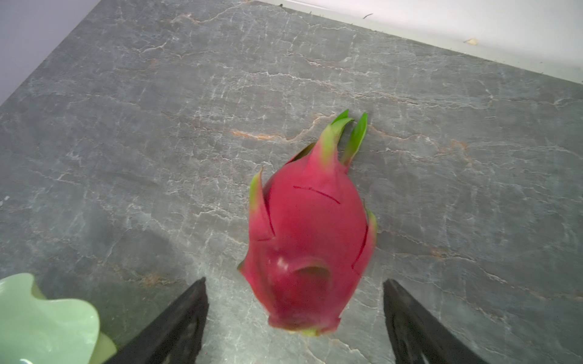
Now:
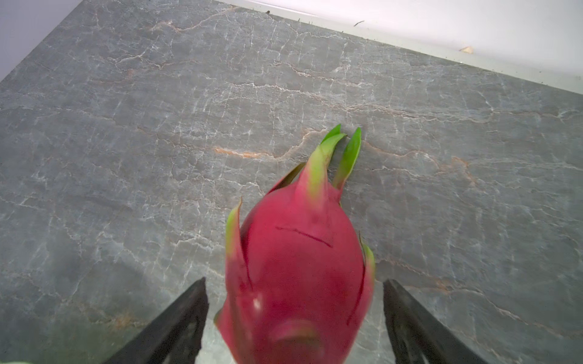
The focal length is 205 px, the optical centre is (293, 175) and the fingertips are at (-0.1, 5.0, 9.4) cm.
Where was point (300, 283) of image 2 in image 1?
[314, 229]
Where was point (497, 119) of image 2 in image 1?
[496, 106]
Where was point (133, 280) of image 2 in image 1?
[160, 246]
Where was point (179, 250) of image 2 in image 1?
[200, 220]
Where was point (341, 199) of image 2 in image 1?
[347, 175]
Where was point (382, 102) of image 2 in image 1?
[388, 90]
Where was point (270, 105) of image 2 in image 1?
[282, 92]
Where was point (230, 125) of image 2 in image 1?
[245, 110]
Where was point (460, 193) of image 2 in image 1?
[457, 173]
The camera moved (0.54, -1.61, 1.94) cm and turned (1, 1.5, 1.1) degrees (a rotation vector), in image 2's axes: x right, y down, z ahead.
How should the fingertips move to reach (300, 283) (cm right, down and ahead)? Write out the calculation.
In image 1: (314, 229)
Lens distortion: small
Corrected for the turn = (314, 229) rotated by (-1, -1.5, -1.1) degrees = (310, 232)
Disparity in y = 232 - 283 = -51 px
Pixels from centre = 232 - 175 = 57 px
Depth = (focal length * move down - pixels from centre * move ahead) / disparity = (205 * (-1.61) - 57 * 1.94) / (-51) = (-330.05 - 110.58) / (-51) = -440.63 / (-51) = 8.6 cm
Right of the camera ≈ 0.3 cm
Down from the camera ≈ 4.3 cm
Offset = (right, down, depth) - fingertips = (0.3, 4.3, 8.6) - (-0.1, 5.0, 9.4) = (0.4, -0.7, -0.8) cm
Between the fingers? maybe
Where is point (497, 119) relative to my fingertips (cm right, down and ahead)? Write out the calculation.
In image 1: (496, 106)
Lens distortion: small
Corrected for the turn = (496, 106) rotated by (-1, -1.5, -1.1) degrees = (483, 108)
Disparity in x = 483 - 497 = -14 px
Pixels from centre = 483 - 293 = 190 px
Depth = (focal length * move right - pixels from centre * move ahead) / disparity = (205 * 0.54 - 190 * 1.94) / (-14) = (110.7 - 368.6) / (-14) = -257.9 / (-14) = 18.4 cm
Right of the camera ≈ 18.4 cm
Down from the camera ≈ -4.7 cm
Offset = (right, down, depth) - fingertips = (18.4, -4.7, 18.4) - (-0.1, 5.0, 9.4) = (18.5, -9.7, 9.0) cm
Between the fingers? no
